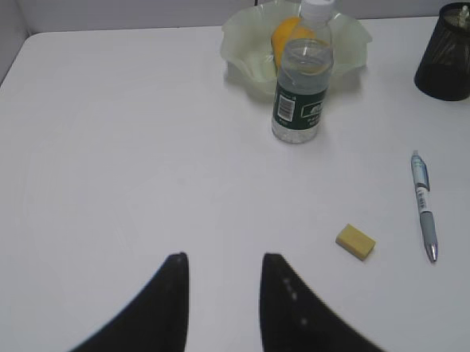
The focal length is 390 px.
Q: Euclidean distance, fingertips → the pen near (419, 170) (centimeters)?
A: Roughly 40.1 cm.
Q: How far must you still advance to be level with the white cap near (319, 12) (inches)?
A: Roughly 12.4 in.
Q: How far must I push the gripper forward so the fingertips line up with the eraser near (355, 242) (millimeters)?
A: Roughly 239 mm.
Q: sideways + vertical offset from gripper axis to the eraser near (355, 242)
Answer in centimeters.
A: 13.3 cm right and 12.2 cm down.
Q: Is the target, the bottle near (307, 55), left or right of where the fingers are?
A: Right.
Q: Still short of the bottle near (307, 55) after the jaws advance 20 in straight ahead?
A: No.
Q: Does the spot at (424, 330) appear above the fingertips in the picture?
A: No.
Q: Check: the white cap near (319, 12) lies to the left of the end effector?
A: No.
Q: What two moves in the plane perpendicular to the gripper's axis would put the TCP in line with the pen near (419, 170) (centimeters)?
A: 22.6 cm right and 7.8 cm down.
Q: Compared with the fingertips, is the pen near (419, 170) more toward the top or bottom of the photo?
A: Top.
